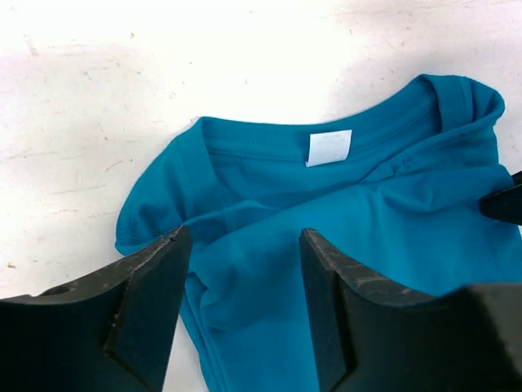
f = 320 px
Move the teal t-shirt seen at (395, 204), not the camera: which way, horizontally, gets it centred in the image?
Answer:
left
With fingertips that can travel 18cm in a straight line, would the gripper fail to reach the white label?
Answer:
no
